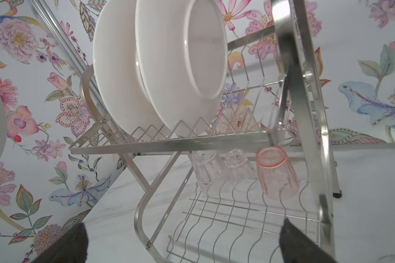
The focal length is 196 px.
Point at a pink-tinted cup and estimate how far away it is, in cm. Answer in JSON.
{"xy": [277, 172], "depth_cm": 36.3}
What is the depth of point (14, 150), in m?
0.64
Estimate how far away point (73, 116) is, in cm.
79.2
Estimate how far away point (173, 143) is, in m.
0.17
